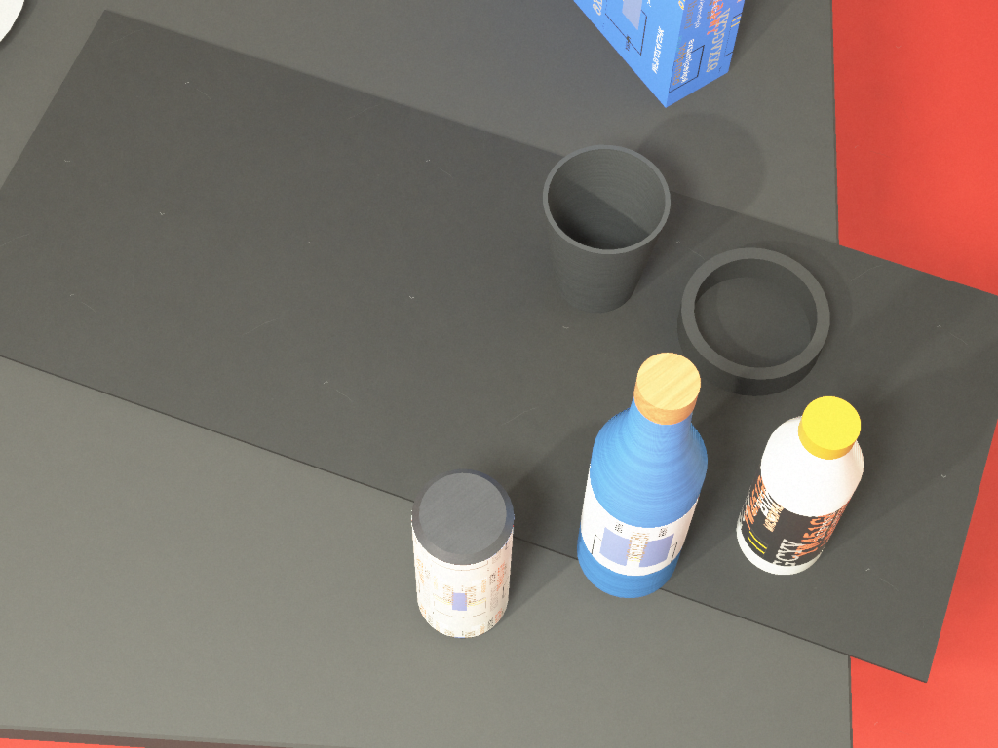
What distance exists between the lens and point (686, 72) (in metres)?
1.151

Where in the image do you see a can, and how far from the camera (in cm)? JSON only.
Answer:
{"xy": [462, 551], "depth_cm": 89.4}

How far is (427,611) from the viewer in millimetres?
992

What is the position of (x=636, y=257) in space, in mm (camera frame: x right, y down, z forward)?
(81, -69, 1031)

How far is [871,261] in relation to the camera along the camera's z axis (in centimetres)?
112.4

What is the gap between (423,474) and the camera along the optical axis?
105.4cm

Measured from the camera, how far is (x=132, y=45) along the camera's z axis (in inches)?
46.71

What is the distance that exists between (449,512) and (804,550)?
22.1 cm

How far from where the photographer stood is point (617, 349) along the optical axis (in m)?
1.093

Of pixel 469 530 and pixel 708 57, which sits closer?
pixel 469 530

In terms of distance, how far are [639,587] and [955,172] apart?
1.027 meters

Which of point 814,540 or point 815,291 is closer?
point 814,540

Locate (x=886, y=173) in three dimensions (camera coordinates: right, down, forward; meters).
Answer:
(0.416, -0.215, 1.882)

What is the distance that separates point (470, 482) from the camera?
2.988 feet

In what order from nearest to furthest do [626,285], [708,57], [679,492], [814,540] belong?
[679,492], [814,540], [626,285], [708,57]

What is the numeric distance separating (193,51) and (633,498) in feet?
1.608

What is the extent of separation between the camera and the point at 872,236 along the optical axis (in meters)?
1.848

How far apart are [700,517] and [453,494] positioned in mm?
200
